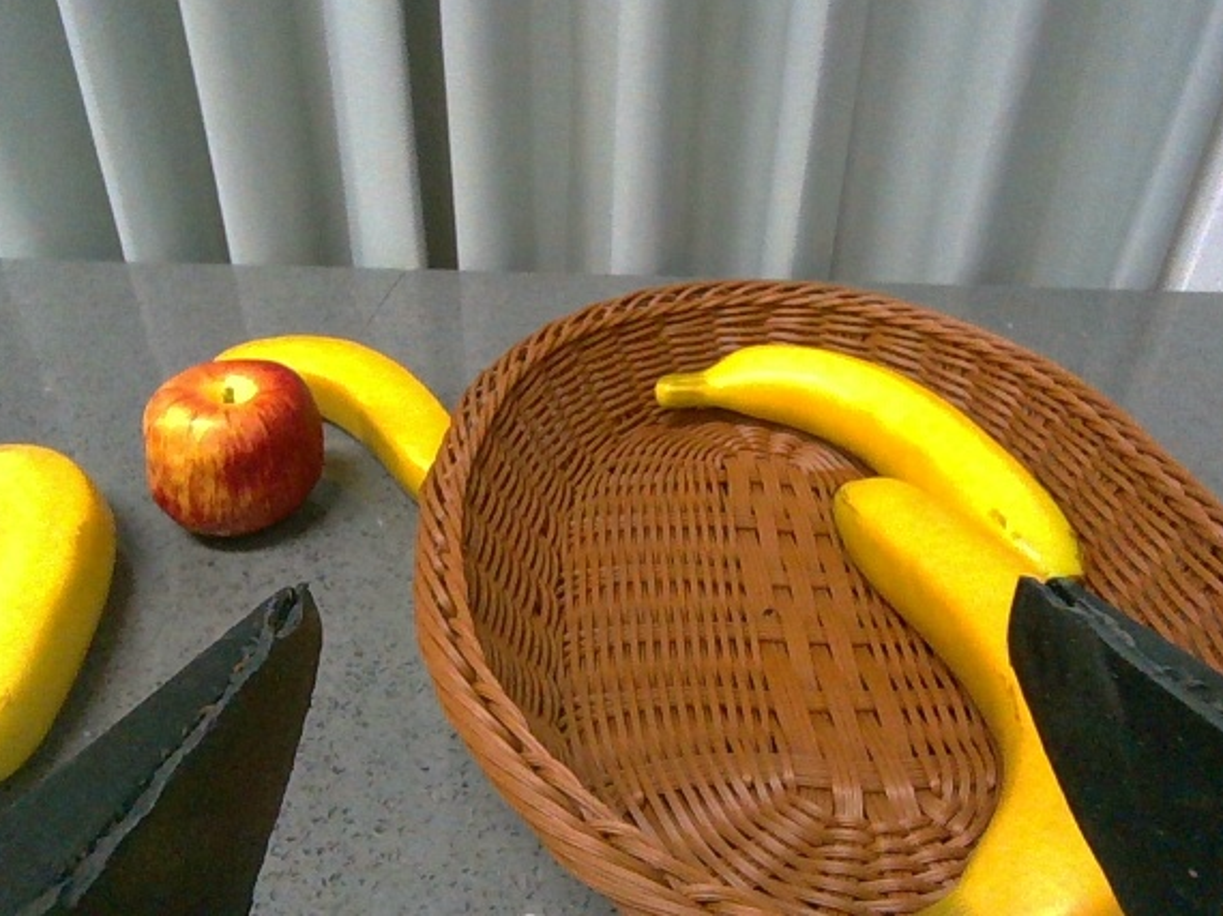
Which side of the image would the basket at pixel (670,674) move toward on its way to the apple, the left or the right? left
The apple won't move. To reach it, does the basket at pixel (670,674) go up or down in the image? up
